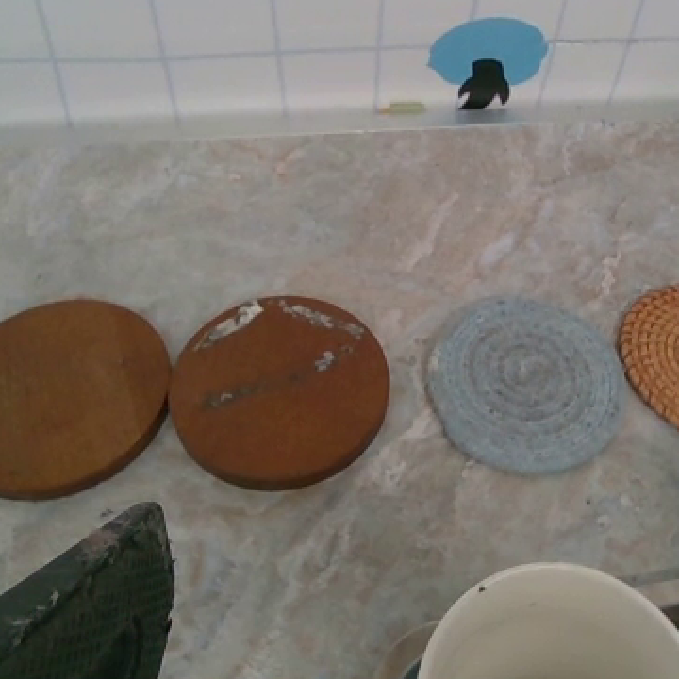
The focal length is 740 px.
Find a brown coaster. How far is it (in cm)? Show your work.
Position in the image: (278, 398)
Edge pixels: (170, 393), (387, 393)
Size in the image = 387 - 170 = 217 px
True size ≈ 10.6 cm
Distance = focal length * true size / size in the image = 740 * 10.6 / 217 = 36.1 cm
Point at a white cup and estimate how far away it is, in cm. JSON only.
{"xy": [551, 647], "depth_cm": 25.3}
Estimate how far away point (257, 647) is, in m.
0.299
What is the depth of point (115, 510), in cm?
33.3
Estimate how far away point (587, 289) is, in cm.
44.2
